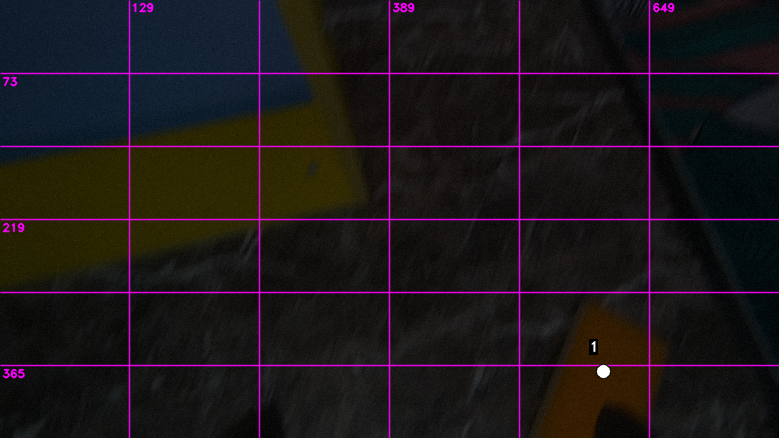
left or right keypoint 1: Right.
